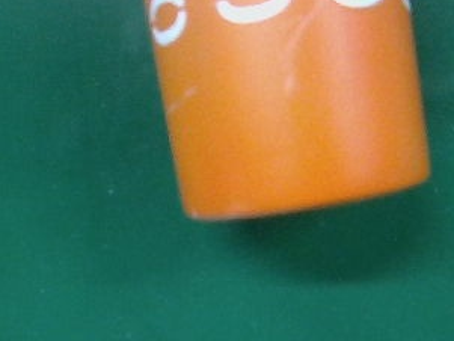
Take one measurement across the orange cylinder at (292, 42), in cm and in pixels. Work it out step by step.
Actual span ≈ 4.1 cm
Edges: (156, 60), (410, 28)
Apparent span = √((410 - 156)² + (60 - 28)²) = 256 px
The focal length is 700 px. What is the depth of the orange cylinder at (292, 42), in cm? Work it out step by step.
Distance = focal length × actual span / apparent span = 700 × 4.1 / 256 = 11.2 cm
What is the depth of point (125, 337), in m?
0.158
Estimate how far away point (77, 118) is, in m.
0.149
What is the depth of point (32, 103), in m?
0.149
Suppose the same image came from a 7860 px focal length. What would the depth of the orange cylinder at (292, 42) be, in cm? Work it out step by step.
Distance = focal length × actual span / apparent span = 7860 × 4.1 / 256 = 125.9 cm
